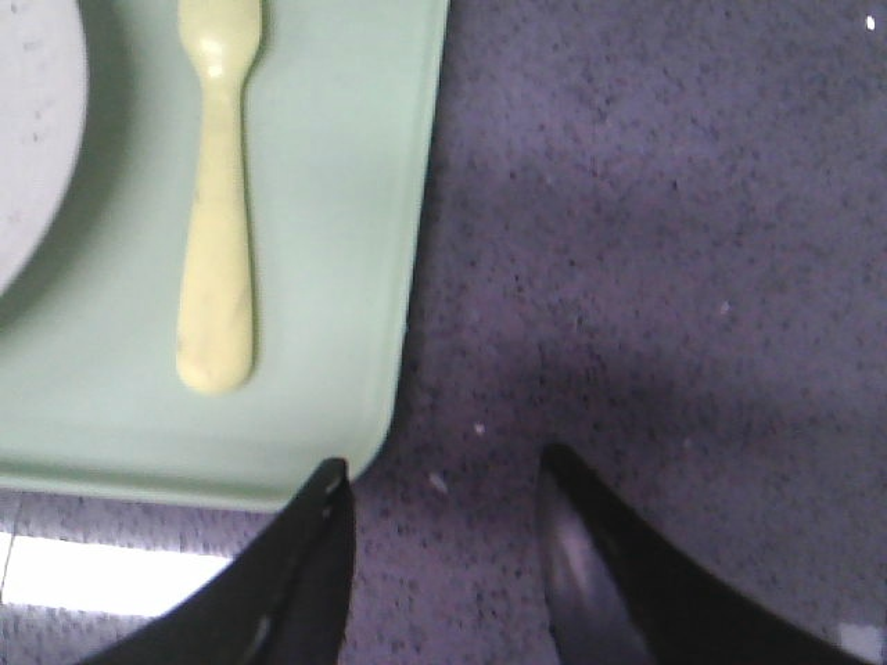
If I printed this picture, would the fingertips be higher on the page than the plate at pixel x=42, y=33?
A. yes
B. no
B
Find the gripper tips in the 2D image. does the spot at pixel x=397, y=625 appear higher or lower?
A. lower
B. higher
A
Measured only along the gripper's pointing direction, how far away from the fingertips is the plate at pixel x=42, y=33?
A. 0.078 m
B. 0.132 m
B
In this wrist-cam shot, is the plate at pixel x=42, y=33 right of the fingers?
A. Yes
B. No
B
